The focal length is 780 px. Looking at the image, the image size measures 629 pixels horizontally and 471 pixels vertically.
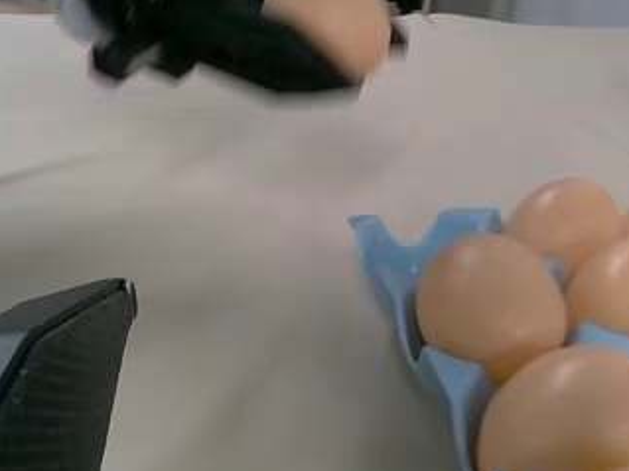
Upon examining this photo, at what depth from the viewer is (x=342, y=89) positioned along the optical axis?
27.3cm

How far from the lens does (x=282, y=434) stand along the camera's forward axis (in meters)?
0.233

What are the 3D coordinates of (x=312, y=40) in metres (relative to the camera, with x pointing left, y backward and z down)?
(0.001, -0.262, -0.065)

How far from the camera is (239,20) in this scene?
263 mm

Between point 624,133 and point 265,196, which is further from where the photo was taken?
point 624,133

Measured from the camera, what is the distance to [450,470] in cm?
22.5

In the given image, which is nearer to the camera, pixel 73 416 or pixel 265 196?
pixel 73 416

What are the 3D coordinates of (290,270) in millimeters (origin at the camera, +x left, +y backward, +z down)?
(9, -313, 14)

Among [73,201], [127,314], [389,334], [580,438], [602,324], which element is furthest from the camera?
[73,201]

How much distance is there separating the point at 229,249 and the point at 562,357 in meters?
0.167

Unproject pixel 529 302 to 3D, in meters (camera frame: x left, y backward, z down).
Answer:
(-0.062, -0.220, 0.019)

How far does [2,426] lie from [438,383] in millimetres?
166

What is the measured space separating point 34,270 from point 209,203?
0.291ft

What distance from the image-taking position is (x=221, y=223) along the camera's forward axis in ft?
1.133

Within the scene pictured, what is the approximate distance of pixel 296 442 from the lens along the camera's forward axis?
0.230 metres

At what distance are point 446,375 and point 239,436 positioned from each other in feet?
0.211

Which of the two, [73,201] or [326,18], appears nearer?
[326,18]

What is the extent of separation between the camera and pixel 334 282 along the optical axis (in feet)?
1.011

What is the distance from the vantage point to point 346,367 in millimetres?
263

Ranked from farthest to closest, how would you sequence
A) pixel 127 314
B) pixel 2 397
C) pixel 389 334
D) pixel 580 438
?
pixel 389 334 > pixel 580 438 > pixel 127 314 > pixel 2 397

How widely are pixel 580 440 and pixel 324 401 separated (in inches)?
3.61

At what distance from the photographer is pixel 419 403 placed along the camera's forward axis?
9.85 inches

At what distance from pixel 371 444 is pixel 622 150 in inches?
12.68
